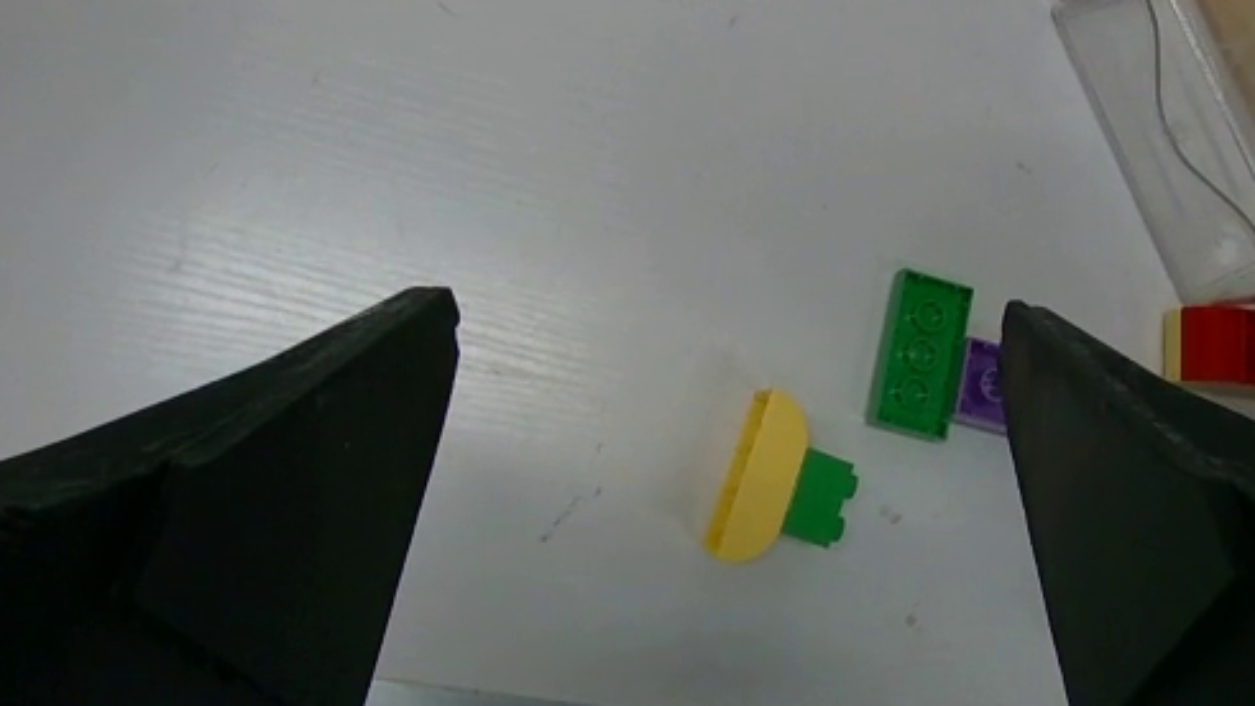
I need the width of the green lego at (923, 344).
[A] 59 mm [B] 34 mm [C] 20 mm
B
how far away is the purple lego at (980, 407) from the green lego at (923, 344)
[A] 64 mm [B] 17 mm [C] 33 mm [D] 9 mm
C
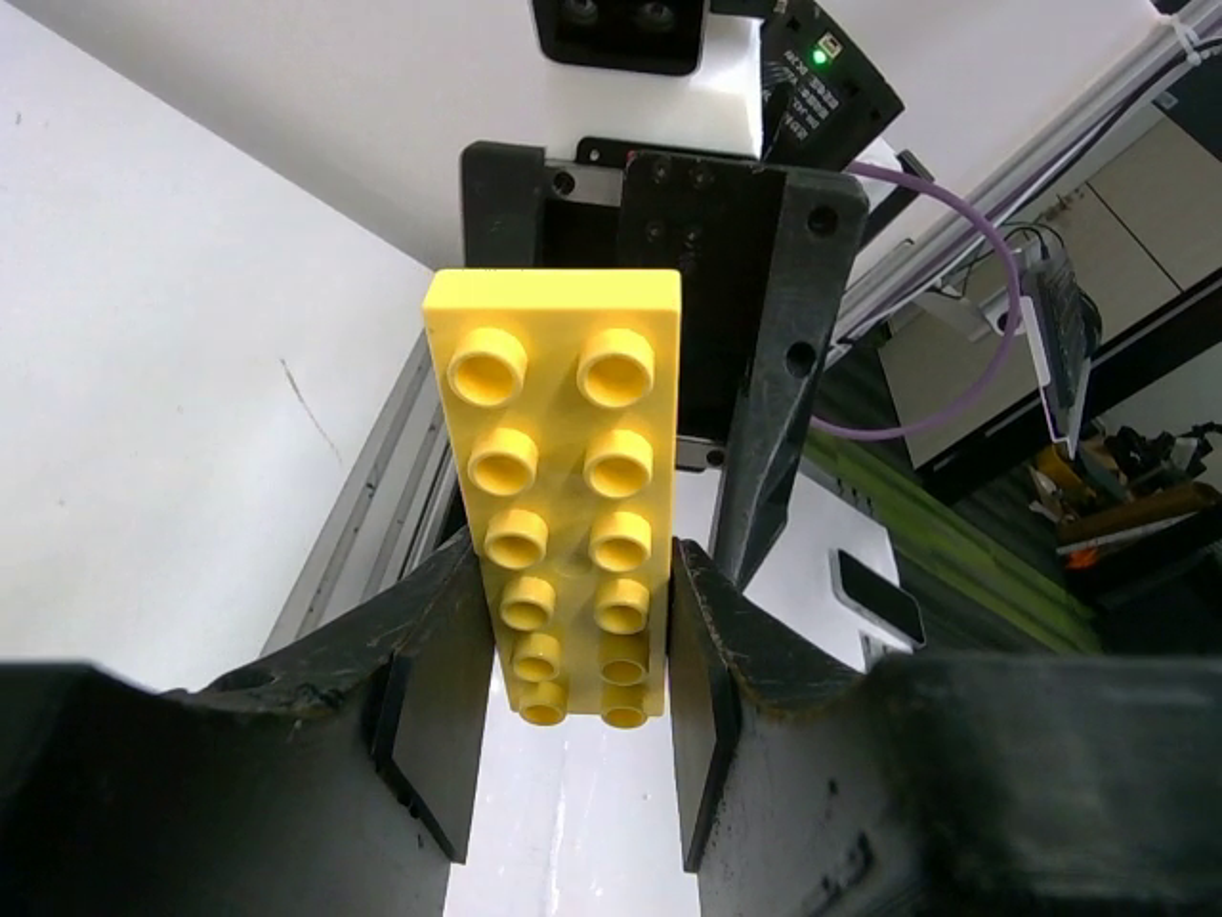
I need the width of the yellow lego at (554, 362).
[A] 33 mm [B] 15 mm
A
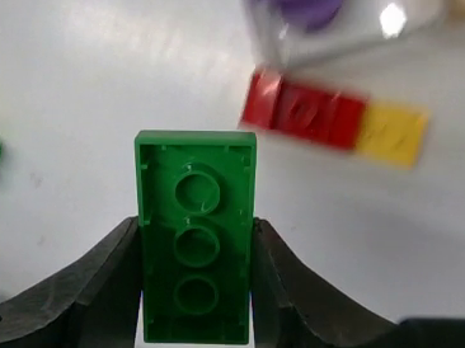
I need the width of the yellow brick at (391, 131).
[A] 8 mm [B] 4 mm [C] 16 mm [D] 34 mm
D
